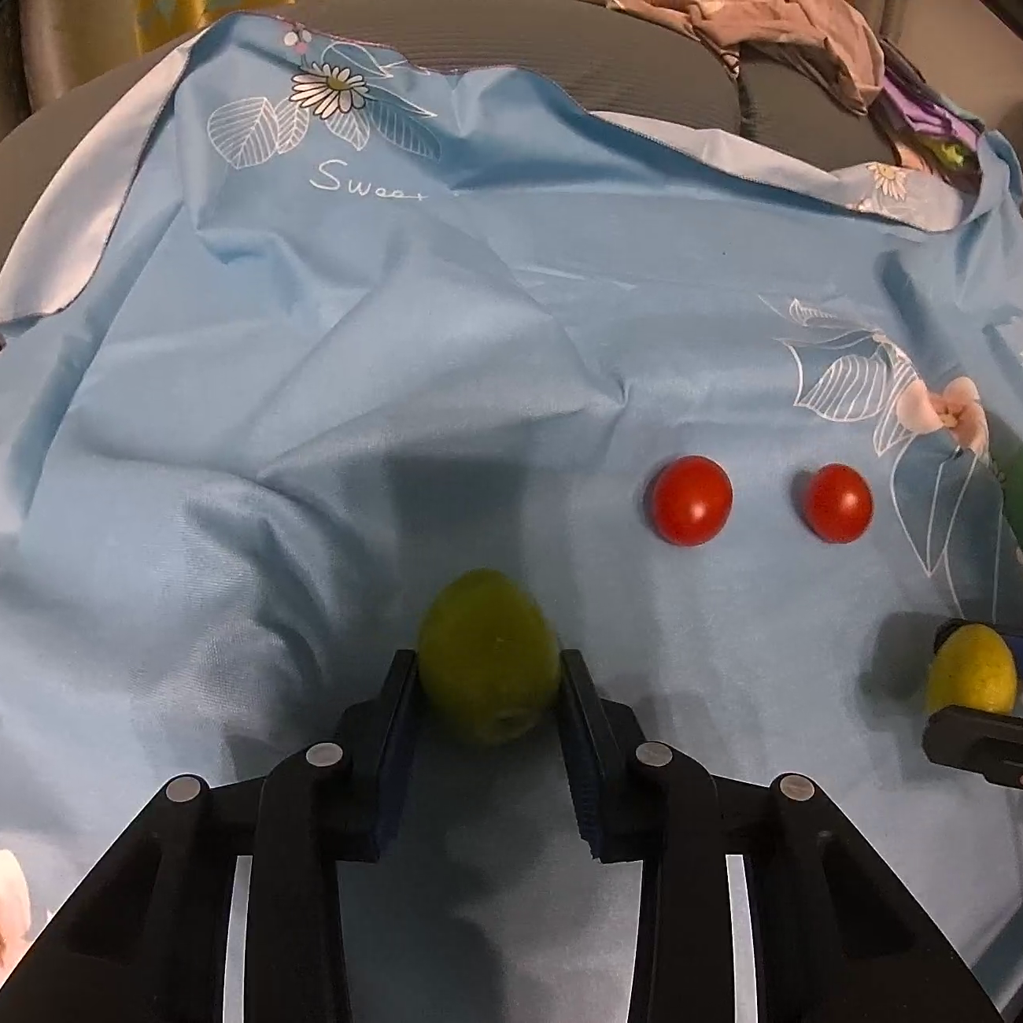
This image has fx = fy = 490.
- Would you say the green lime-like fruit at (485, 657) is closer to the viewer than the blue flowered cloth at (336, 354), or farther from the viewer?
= closer
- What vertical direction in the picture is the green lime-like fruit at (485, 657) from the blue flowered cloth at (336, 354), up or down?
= down
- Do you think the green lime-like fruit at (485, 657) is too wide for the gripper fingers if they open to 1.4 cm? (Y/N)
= Y
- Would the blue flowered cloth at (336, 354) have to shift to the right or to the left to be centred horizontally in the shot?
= right
